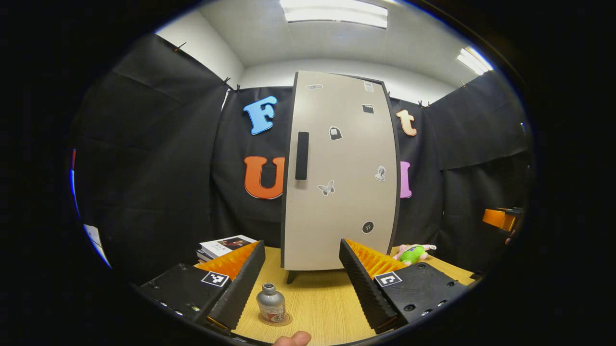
please estimate depth for pixel x=356, y=282
Answer: Somewhere near 0.088 m.
Camera distance of pixel x=238, y=238?
Answer: It's about 0.622 m away.
Say the depth of pixel x=400, y=82.
Answer: It's roughly 1.275 m from the lens.
Pixel x=378, y=238 is how far from pixel x=292, y=156?
Answer: The distance is about 0.400 m.
What's the straight distance from pixel x=314, y=286 over to pixel x=309, y=90?
Answer: They're about 0.811 m apart.
distance from camera to pixel x=378, y=238?
Answer: Looks like 0.416 m.
